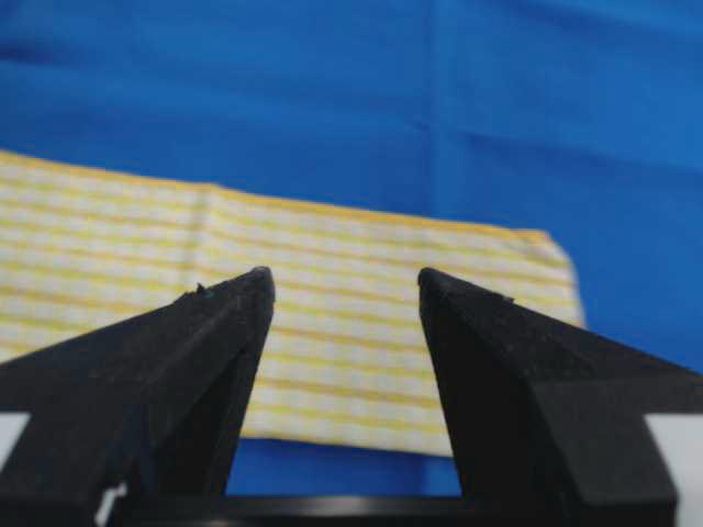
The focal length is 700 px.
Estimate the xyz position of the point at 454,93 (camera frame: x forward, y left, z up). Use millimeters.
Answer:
(463, -76, 110)

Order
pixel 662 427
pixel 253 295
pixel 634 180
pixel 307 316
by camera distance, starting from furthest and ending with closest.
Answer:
1. pixel 634 180
2. pixel 307 316
3. pixel 253 295
4. pixel 662 427

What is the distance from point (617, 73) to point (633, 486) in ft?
1.572

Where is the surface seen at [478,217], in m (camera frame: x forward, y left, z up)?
(0.407, -0.081, 0.024)

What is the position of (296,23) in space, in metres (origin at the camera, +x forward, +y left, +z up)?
(0.479, 0.030, 0.162)

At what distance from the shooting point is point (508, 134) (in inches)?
17.67

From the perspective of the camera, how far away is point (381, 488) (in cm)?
31.3

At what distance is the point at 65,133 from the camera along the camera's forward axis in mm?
396

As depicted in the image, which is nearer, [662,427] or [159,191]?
[662,427]

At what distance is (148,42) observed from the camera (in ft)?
1.470

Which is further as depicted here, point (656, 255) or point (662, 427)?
point (656, 255)

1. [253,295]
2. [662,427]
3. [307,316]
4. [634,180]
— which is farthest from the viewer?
[634,180]

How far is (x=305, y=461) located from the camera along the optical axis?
0.314 meters

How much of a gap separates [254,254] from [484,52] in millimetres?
240

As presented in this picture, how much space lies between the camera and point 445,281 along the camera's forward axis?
0.482ft

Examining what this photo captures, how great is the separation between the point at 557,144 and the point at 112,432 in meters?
0.411

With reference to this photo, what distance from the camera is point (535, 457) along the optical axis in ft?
0.294

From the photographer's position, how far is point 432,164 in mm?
425

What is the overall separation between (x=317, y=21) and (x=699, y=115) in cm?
27.4

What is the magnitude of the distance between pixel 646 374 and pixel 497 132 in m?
0.374

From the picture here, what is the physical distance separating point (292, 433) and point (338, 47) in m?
0.272

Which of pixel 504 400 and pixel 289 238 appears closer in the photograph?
pixel 504 400

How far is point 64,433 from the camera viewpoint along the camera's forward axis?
8.9cm
